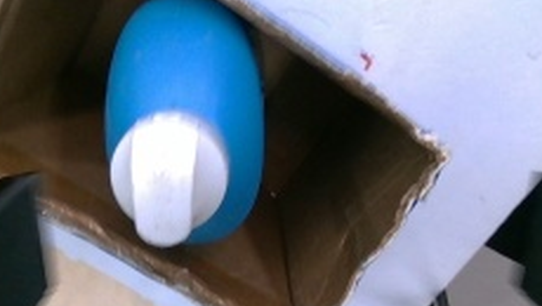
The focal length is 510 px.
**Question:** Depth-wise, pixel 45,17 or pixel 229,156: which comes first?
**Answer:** Pixel 229,156

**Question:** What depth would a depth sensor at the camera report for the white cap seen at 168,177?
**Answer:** 13.2 centimeters

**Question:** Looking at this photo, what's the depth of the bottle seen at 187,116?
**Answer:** 14.4 centimeters

